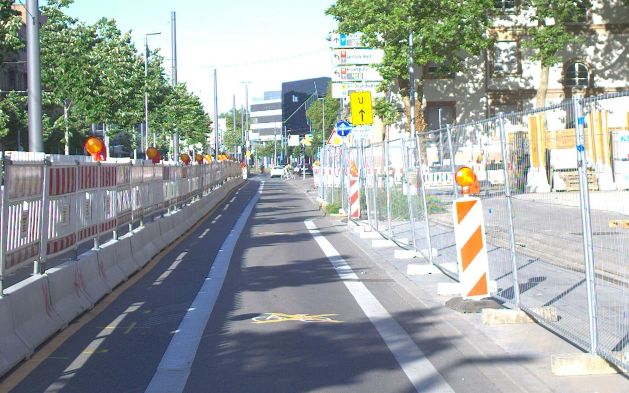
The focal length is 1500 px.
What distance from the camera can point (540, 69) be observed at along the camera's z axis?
251 feet

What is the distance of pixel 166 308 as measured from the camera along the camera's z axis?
1614 cm

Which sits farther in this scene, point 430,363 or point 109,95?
point 109,95

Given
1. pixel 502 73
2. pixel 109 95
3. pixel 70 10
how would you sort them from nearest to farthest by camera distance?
pixel 70 10 < pixel 109 95 < pixel 502 73

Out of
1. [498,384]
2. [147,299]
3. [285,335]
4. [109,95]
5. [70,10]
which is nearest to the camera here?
[498,384]

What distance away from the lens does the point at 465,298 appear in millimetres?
17675

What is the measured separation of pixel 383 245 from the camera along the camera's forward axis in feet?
95.9

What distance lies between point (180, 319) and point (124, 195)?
16.9ft

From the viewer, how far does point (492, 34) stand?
67.6 meters

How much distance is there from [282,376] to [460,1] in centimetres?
5761

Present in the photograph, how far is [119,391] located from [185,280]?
392 inches

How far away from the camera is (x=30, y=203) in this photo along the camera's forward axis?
12.2 m

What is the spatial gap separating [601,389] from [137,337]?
4.52 meters

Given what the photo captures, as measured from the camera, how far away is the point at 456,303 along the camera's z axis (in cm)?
1712

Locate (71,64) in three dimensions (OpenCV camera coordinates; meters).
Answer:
(-6.19, -3.35, 38.23)

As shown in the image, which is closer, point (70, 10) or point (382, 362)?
point (382, 362)

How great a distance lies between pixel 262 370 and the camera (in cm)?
1136

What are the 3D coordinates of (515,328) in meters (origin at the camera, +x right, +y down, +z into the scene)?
(1.90, 1.24, 14.29)

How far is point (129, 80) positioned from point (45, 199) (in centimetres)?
3449

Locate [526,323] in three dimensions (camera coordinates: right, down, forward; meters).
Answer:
(2.02, 1.21, 14.40)

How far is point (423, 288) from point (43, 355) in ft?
27.0

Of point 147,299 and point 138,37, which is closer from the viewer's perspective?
point 147,299

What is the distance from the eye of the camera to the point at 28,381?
10.7 metres
